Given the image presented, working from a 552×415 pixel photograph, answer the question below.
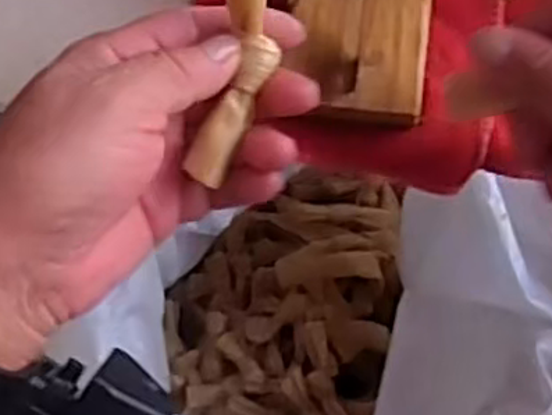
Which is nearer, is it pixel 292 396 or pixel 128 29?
pixel 128 29

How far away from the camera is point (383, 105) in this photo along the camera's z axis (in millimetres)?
358

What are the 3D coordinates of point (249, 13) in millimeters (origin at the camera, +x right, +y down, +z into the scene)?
(-9, -67, 309)

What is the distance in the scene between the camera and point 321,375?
62.3 centimetres

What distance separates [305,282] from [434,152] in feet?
0.984

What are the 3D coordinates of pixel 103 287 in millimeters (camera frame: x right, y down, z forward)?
(-57, 27, 303)

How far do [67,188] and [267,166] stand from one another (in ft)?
0.256

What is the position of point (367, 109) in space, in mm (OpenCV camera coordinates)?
(37, -39, 359)

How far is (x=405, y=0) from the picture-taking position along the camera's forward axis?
0.371m

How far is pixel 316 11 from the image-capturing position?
14.59 inches

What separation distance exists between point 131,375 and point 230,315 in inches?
13.85

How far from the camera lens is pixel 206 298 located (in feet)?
2.230

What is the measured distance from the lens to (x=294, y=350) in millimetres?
628

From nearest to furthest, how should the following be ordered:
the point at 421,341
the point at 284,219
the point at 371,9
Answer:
the point at 371,9 → the point at 421,341 → the point at 284,219

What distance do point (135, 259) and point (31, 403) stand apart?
60mm

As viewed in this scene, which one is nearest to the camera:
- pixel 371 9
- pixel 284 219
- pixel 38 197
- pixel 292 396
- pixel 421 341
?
pixel 38 197

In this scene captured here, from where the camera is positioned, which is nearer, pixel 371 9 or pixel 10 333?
pixel 10 333

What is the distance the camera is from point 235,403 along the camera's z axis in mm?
628

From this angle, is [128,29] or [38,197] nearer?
[38,197]

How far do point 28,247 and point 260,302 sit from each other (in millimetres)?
392

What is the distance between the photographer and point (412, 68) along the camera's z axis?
363mm

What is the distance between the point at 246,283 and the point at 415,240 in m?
0.168

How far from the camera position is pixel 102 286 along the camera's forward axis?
0.991 ft
